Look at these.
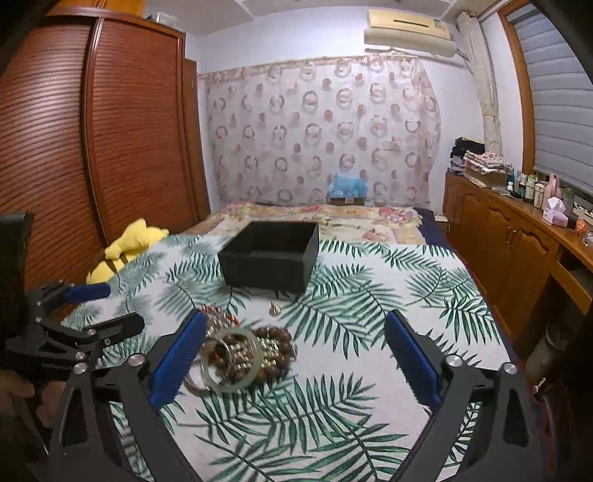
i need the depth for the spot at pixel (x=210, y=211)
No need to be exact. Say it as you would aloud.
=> two thousand five hundred nine millimetres
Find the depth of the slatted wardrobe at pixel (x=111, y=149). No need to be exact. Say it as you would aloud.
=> seven hundred twenty-nine millimetres
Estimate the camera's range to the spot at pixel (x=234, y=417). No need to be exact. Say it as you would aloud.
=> one hundred sixty millimetres
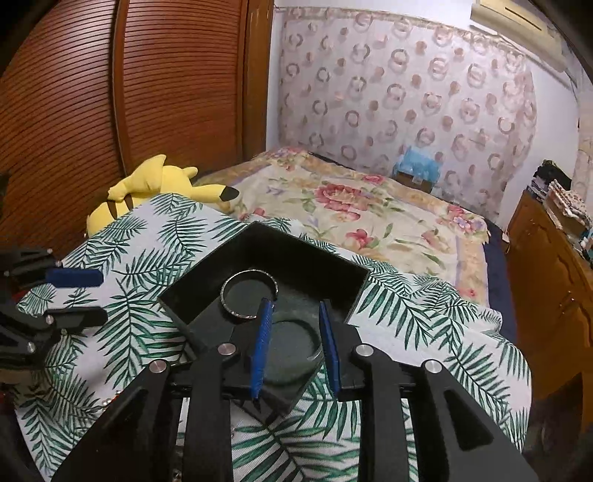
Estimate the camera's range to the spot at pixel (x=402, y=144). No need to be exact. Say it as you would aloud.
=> one thousand six hundred seven millimetres
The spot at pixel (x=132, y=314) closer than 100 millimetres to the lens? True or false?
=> false
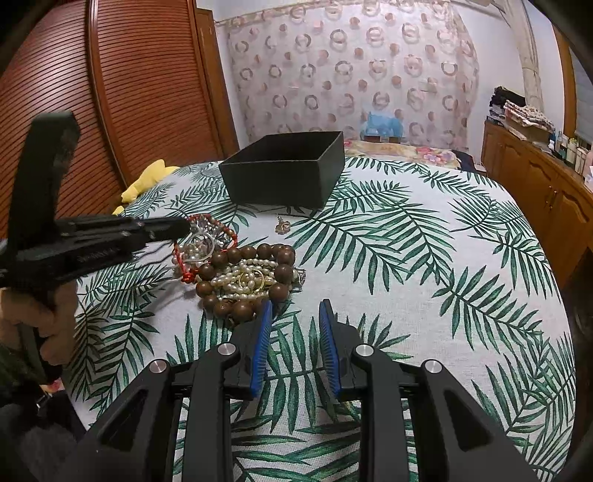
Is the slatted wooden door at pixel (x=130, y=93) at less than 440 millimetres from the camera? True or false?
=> false
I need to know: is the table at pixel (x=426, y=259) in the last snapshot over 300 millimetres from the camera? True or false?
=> false
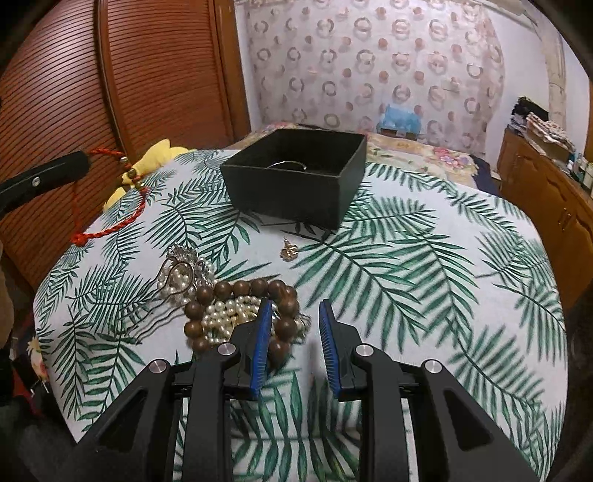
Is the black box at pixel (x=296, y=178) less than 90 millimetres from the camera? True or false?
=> false
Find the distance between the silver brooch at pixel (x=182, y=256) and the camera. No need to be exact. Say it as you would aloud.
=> one hundred seventy-one millimetres
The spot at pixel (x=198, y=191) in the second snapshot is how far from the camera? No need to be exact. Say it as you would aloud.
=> six hundred eighty-eight millimetres
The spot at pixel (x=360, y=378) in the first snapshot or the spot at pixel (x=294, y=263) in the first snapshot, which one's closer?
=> the spot at pixel (x=360, y=378) in the first snapshot
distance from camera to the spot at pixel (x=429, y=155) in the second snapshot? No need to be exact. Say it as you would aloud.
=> one thousand five hundred twenty-seven millimetres
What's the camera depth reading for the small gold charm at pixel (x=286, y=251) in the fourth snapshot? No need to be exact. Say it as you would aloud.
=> two hundred one millimetres
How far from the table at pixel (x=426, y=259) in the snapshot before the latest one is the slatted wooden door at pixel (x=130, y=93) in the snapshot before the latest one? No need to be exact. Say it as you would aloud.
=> one thousand two hundred forty-three millimetres
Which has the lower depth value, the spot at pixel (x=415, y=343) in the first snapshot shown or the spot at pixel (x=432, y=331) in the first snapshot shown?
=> the spot at pixel (x=415, y=343) in the first snapshot shown
